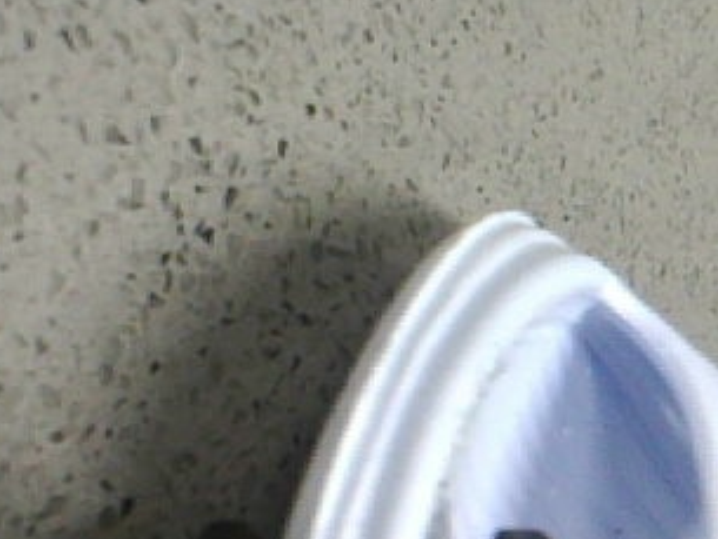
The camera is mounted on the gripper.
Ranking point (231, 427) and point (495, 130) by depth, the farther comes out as point (495, 130).
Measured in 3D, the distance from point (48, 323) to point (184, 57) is 38 mm.
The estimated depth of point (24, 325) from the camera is 121 mm.
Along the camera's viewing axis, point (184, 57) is 141 mm out.
